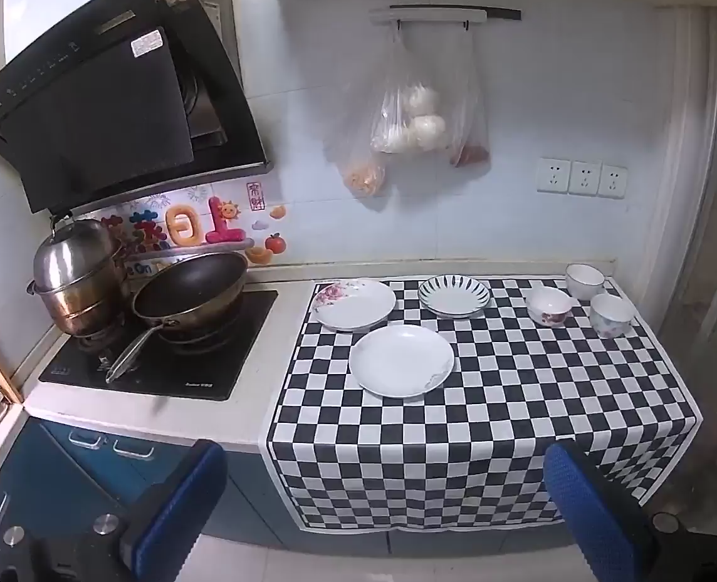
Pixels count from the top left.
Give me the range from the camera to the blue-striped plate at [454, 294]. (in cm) 91.0 cm
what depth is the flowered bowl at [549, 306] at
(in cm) 79.2 cm
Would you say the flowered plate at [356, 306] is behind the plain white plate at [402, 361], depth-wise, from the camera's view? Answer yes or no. Yes
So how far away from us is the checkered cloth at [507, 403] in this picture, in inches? 24.2 in
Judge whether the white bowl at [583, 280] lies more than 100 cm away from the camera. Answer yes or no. No
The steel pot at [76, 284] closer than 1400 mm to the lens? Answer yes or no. Yes
